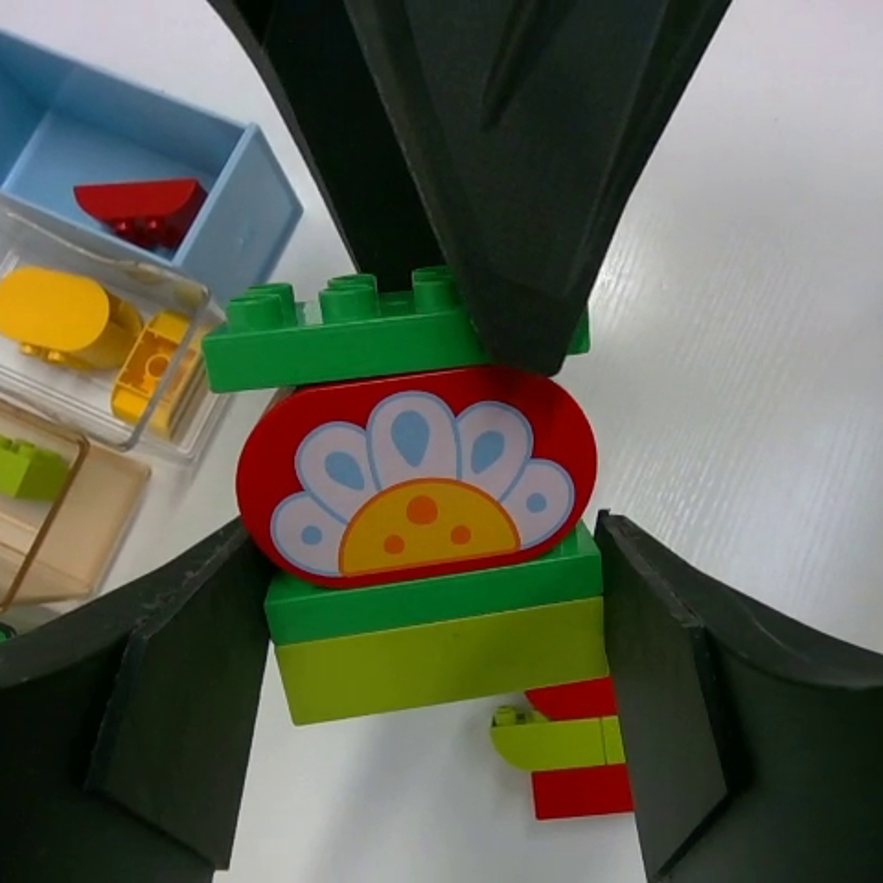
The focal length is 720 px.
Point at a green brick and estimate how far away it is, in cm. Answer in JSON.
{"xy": [304, 611], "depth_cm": 13.1}
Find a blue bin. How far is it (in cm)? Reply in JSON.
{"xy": [13, 120], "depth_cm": 38.5}
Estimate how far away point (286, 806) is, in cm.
33.1
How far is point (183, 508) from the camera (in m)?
0.361
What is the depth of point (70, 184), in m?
0.396
